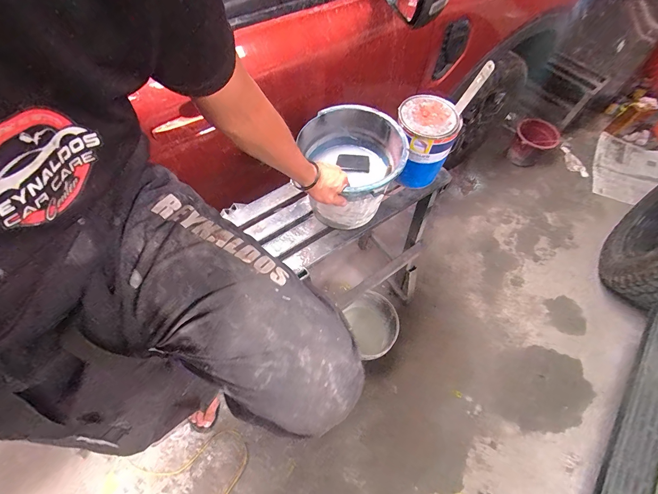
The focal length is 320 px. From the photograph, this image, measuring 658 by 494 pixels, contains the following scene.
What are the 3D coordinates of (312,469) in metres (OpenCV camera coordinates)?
(-0.078, 1.032, 1.462)

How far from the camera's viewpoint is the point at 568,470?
4.832ft

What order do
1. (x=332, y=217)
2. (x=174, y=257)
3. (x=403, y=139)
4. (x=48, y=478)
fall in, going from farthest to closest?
(x=48, y=478), (x=332, y=217), (x=403, y=139), (x=174, y=257)

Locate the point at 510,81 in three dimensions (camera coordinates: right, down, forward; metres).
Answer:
(0.894, -0.815, 1.552)

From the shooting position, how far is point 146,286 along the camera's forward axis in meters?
0.335

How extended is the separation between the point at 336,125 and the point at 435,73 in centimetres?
72.7

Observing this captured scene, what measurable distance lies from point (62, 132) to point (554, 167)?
9.008ft

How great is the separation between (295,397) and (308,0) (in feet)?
3.258

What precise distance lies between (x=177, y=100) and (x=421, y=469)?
5.778ft

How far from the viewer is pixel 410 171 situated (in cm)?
91.4

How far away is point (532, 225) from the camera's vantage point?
6.737 feet

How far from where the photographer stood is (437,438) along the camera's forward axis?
60.83 inches

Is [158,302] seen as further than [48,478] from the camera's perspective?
No

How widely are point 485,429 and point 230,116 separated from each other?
1.813 m

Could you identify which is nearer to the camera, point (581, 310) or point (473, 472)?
point (473, 472)

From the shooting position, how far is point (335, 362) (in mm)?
301

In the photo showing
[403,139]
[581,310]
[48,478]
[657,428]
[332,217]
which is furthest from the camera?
[581,310]

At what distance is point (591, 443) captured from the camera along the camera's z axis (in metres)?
1.517

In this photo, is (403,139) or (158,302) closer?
(158,302)

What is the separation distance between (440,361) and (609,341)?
37.02 inches

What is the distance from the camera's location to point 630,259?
1.669 meters

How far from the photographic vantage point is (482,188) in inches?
84.59

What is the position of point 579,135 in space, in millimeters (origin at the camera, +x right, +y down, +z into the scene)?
(1743, -774, 2191)
